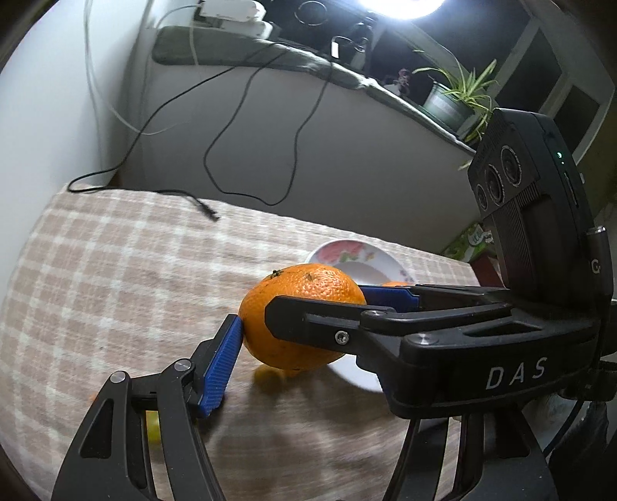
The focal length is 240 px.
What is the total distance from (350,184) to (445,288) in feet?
1.70

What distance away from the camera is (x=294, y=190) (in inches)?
23.38

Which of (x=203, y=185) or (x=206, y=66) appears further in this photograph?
(x=203, y=185)

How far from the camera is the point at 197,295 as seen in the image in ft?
0.66

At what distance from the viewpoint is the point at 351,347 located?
0.233 feet

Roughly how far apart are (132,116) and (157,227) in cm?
36.4

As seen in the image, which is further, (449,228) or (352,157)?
(449,228)

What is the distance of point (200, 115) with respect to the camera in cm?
38.8

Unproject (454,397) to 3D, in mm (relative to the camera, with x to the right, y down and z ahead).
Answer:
(38, 36, 43)

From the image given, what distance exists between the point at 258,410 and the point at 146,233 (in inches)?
8.08

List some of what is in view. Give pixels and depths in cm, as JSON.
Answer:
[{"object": "large orange", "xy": [308, 283], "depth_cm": 11.3}, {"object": "white flowered plate", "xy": [347, 251], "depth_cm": 27.8}, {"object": "plug", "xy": [208, 210], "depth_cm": 26.1}, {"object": "checked tablecloth", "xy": [116, 270], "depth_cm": 17.4}, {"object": "potted plant", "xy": [451, 100], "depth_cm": 44.9}]

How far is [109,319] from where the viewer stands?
0.485 feet

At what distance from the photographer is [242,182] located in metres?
0.55

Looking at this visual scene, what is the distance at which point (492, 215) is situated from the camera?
104 mm

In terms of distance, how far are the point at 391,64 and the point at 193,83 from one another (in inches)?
41.93

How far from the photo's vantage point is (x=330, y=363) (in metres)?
0.18

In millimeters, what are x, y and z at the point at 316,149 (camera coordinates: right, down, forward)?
(28, -244, 505)

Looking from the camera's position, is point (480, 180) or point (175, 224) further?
point (175, 224)
